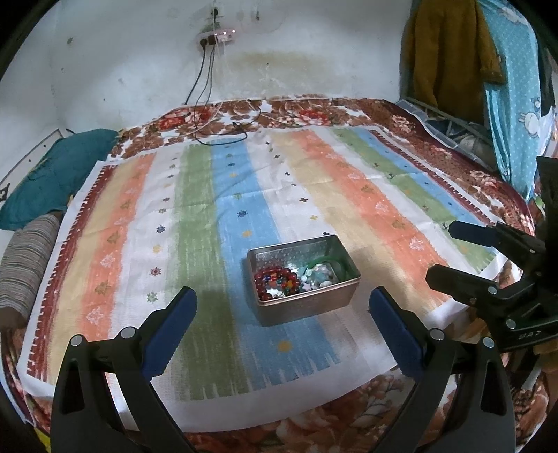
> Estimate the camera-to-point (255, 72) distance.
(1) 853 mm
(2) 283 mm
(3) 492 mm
1
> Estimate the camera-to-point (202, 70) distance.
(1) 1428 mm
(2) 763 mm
2
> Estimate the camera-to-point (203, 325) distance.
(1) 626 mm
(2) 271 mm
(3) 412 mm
2
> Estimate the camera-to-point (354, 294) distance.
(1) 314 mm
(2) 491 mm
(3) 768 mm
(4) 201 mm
1
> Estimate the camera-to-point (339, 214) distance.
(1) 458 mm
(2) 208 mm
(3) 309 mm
1
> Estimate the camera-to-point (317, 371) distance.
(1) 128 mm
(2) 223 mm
2
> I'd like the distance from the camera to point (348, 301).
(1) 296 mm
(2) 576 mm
1
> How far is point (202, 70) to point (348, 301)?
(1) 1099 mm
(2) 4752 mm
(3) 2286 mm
1
